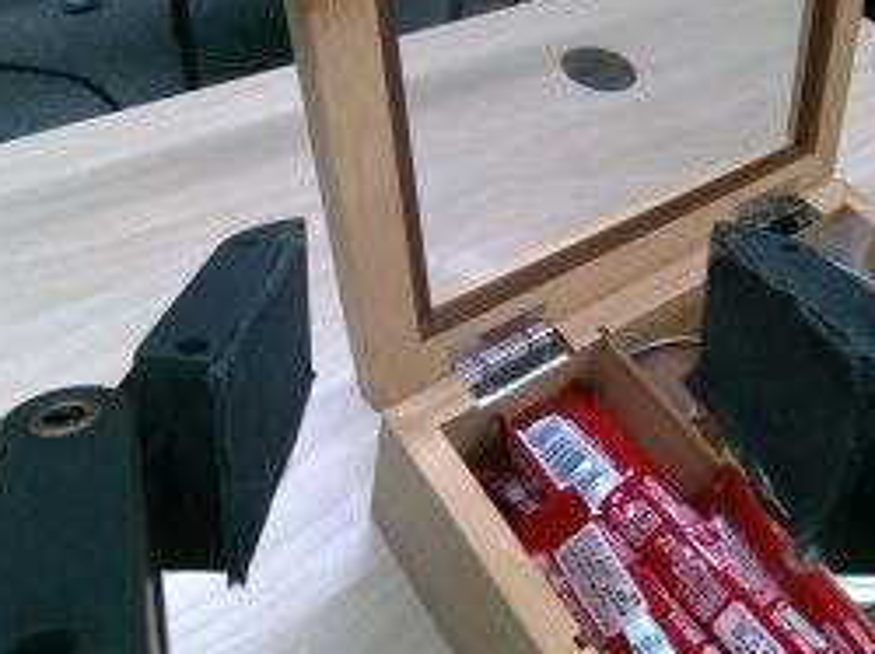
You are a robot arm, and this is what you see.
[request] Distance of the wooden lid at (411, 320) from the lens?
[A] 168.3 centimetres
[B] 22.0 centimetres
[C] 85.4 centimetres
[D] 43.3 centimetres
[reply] [B]
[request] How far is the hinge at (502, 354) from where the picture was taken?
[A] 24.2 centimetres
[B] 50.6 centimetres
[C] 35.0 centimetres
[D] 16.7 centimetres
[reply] [A]
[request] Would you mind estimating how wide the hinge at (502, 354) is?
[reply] 2.0 centimetres
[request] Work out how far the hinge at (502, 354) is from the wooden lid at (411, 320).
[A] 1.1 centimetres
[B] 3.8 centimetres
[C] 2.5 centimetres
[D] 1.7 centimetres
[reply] [B]
